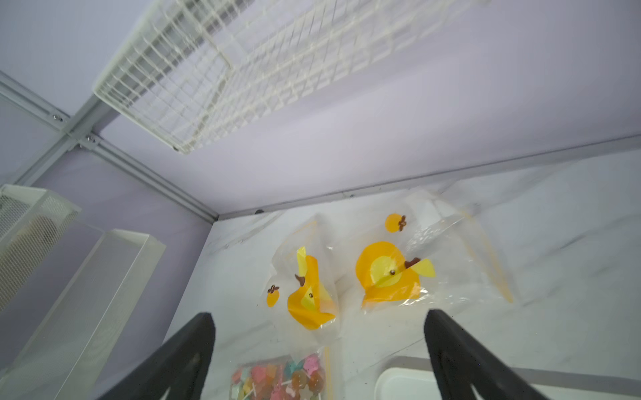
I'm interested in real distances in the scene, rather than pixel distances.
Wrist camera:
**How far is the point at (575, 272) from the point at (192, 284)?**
29.9 in

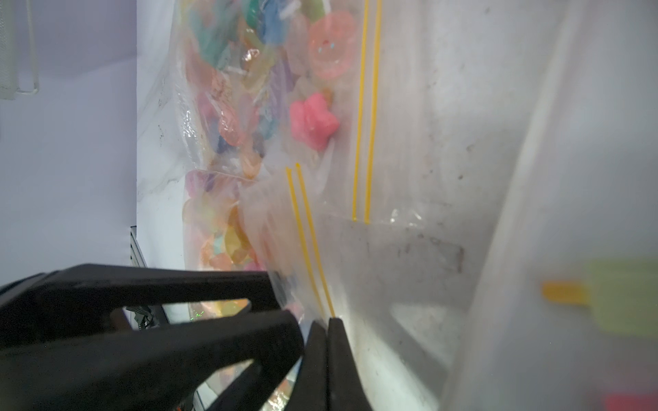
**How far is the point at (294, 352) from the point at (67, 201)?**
23.2 in

